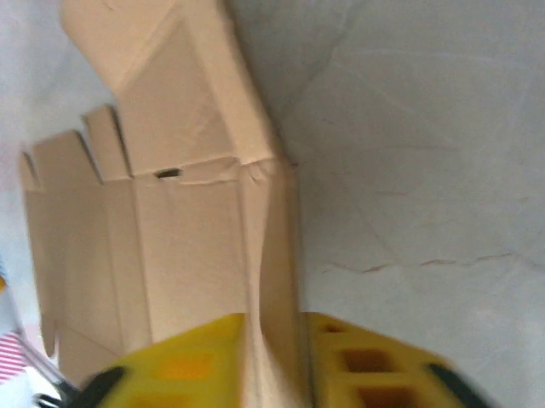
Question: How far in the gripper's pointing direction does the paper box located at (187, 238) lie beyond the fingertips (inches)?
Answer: 4 in along the approach axis.

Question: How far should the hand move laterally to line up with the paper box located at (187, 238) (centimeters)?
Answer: 5 cm left or so.

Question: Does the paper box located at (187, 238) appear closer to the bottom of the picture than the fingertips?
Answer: No.

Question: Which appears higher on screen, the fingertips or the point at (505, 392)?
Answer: In the picture, the fingertips appear higher than the point at (505, 392).

